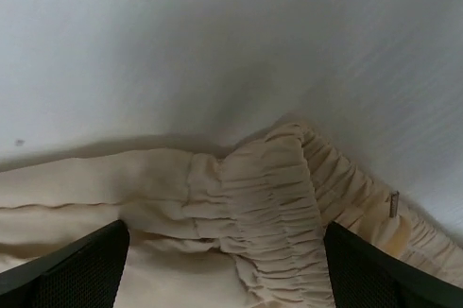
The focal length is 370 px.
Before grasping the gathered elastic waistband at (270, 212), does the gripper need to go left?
no

